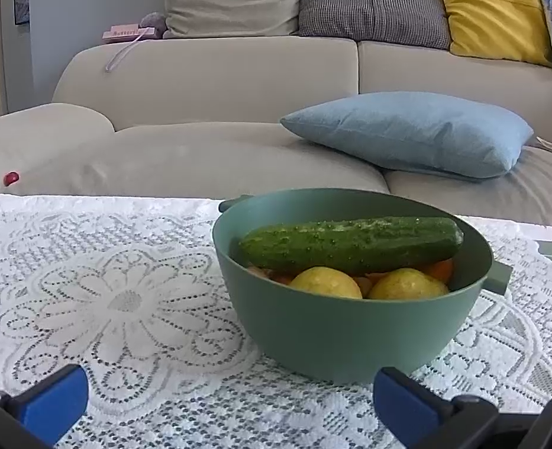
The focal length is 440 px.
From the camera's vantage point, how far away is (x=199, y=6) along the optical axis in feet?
4.262

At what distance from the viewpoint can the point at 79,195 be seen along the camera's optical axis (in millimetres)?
684

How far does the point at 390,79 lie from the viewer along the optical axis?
49.39 inches

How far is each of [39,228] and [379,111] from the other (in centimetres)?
60.7

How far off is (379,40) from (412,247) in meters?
1.169

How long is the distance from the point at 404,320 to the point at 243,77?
117.5 centimetres

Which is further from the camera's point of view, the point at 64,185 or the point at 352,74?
the point at 352,74

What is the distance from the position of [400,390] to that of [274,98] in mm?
1230

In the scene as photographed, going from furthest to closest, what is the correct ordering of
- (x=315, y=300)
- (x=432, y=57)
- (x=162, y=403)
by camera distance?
(x=432, y=57) > (x=162, y=403) > (x=315, y=300)

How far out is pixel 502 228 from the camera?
0.557 meters

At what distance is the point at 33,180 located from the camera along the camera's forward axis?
2.484 ft

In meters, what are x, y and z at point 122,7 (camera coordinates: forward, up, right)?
(1.416, 0.804, -0.537)

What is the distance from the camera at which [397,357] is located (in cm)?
24.4

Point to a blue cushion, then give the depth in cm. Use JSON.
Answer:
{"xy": [410, 132], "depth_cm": 74.8}

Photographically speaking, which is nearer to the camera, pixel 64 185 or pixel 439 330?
pixel 439 330

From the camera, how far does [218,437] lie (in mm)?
231

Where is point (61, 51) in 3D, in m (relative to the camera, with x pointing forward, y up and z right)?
(1.485, 0.692, -0.807)

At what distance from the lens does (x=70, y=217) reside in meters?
0.551
